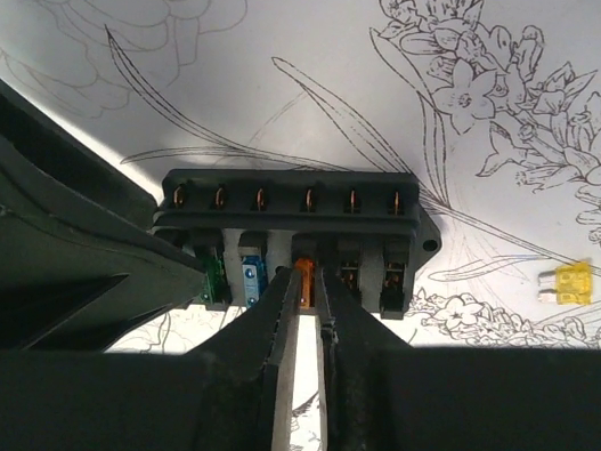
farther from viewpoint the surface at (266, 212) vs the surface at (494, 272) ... the surface at (494, 272)
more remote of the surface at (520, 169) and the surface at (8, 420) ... the surface at (520, 169)
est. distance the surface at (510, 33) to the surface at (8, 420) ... 0.151 m
